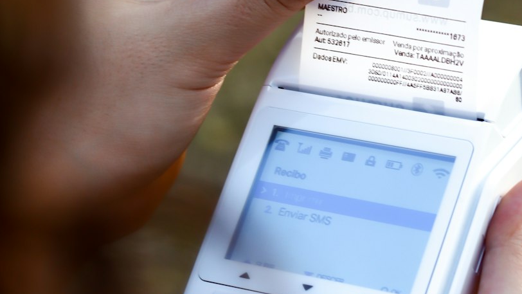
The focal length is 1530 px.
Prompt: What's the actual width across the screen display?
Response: 6.2 centimeters

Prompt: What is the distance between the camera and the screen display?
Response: 48.6 centimeters

